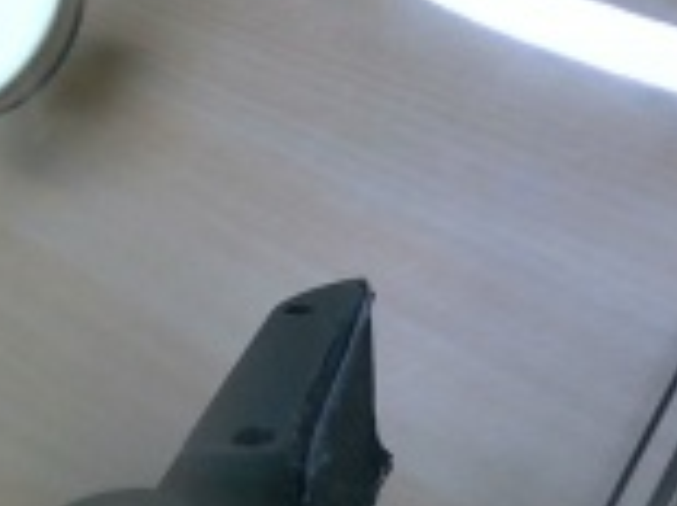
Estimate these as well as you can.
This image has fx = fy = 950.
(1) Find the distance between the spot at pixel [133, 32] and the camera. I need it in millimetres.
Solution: Approx. 194 mm.
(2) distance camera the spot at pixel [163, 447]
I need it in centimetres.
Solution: Approx. 13.8 cm.
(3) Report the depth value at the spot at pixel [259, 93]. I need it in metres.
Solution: Approx. 0.169 m.
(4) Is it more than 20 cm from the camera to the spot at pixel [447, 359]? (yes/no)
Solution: No.
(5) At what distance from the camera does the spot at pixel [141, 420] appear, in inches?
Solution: Approx. 5.6 in.
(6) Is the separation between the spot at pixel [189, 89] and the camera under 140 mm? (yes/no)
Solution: No.
